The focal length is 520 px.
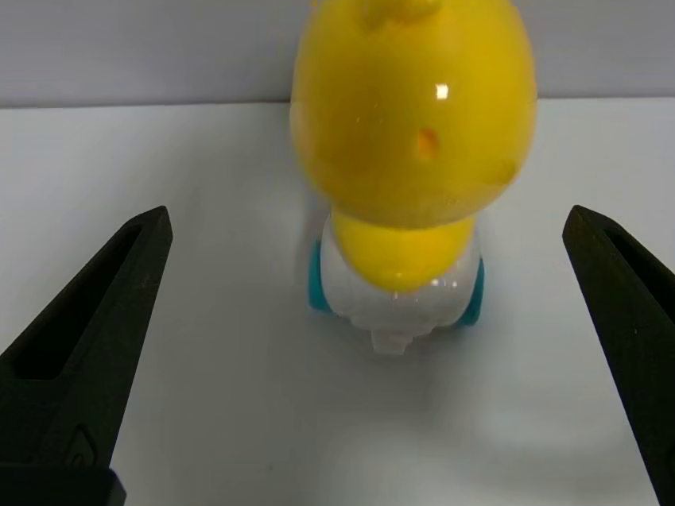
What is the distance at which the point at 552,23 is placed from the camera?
0.179 meters

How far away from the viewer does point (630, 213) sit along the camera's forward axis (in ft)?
0.670

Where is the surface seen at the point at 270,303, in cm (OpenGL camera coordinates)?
(-2.6, -2.0, -20.4)

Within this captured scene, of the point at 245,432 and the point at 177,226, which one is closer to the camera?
the point at 245,432

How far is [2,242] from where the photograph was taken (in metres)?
0.221

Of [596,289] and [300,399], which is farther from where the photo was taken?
[300,399]

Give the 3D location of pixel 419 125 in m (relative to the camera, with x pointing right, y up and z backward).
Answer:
(0.016, 0.025, -0.101)

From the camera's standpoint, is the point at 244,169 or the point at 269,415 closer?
the point at 269,415

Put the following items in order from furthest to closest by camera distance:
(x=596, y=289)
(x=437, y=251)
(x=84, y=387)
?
(x=437, y=251) > (x=596, y=289) > (x=84, y=387)

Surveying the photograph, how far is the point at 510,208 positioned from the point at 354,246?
93mm

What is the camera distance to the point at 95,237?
0.218 m

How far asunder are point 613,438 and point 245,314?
0.139 meters

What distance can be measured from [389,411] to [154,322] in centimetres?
9.8

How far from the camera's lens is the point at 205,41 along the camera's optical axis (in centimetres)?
19.7

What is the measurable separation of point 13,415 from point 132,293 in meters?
0.035

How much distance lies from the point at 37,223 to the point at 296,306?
12.2 centimetres

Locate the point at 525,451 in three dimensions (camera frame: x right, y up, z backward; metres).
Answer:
(0.065, -0.069, -0.181)

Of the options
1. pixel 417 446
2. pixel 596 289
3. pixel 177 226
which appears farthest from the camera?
pixel 177 226

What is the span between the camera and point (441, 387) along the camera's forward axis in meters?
0.189

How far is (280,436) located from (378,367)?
0.044 m

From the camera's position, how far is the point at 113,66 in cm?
21.3

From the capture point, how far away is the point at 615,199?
20.6cm

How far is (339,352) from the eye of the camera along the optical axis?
0.196m
